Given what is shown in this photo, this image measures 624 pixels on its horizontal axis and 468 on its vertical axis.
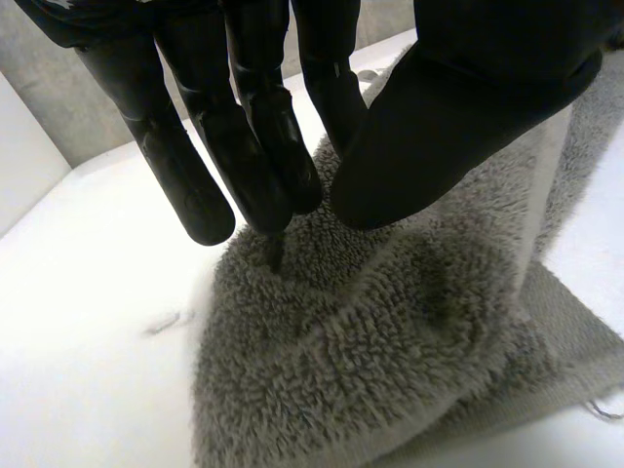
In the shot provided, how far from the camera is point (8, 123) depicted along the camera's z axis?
550 millimetres

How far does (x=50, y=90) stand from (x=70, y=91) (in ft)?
0.098

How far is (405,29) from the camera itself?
2.224ft

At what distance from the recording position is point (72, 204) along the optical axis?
487 millimetres

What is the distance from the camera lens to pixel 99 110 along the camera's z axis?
64.5cm

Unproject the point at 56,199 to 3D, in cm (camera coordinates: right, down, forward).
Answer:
(-35.4, -5.2, 52.3)

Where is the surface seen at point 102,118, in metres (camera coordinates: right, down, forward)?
(-0.360, -0.204, 0.651)

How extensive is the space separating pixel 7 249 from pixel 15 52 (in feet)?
1.197

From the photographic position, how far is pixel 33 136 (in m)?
0.593

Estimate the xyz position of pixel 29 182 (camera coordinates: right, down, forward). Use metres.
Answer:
(-0.403, -0.078, 0.540)

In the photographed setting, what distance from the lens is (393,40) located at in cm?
66.0

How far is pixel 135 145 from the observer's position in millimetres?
642

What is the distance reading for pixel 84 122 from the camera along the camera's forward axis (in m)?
0.648

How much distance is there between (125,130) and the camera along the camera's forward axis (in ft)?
2.187
